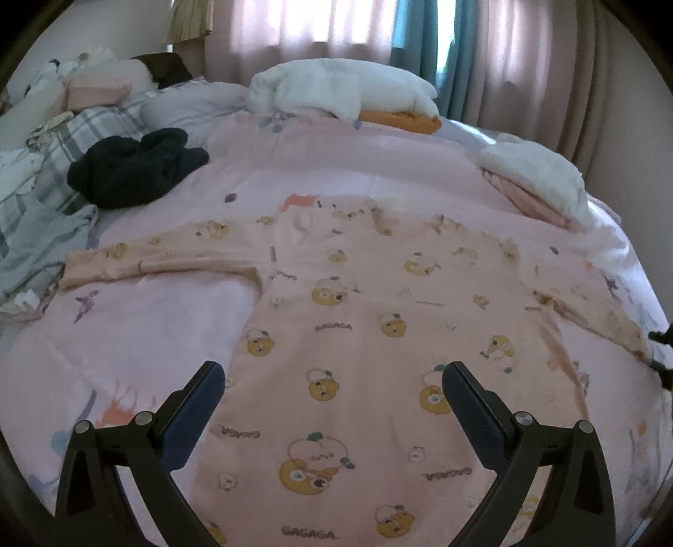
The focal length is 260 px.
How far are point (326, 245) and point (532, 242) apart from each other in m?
0.367

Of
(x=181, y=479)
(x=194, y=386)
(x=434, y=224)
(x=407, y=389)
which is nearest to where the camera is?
(x=194, y=386)

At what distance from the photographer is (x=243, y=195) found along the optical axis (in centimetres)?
39.7

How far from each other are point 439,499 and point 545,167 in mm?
624

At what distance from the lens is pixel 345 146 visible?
1.672 feet

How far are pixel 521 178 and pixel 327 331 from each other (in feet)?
1.669

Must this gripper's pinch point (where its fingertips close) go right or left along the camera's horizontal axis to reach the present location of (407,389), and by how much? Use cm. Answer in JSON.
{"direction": "right", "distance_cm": 5.5}

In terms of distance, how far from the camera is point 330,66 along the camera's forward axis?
1.576ft

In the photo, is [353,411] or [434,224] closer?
[353,411]

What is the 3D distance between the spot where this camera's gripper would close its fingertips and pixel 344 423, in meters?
0.066

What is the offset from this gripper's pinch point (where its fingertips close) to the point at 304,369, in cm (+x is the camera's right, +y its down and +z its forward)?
(-2.4, 2.6, 6.1)

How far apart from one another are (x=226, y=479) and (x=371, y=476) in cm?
9.4

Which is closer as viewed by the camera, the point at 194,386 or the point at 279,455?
the point at 194,386

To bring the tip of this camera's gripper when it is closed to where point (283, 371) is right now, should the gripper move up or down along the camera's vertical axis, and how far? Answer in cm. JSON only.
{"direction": "down", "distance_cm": 2.7}

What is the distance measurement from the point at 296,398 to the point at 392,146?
0.526 m

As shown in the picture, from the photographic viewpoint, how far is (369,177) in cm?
47.2

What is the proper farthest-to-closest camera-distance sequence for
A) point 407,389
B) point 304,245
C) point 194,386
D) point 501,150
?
point 501,150 → point 304,245 → point 407,389 → point 194,386

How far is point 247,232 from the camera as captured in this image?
31.8 centimetres

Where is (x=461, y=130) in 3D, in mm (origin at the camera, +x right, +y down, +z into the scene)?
(482, -609, 782)

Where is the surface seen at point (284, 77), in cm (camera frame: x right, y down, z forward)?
(-12.7, -52.2, 48.0)

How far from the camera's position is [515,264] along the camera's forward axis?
1.030 feet

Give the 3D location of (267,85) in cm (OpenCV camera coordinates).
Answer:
(-17.7, -52.6, 50.5)

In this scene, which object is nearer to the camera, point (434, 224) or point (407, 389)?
point (407, 389)

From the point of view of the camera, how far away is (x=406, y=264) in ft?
0.957

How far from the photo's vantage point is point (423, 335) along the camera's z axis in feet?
0.723

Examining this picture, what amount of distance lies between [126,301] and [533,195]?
70.3 centimetres

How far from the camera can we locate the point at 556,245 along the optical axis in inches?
14.45
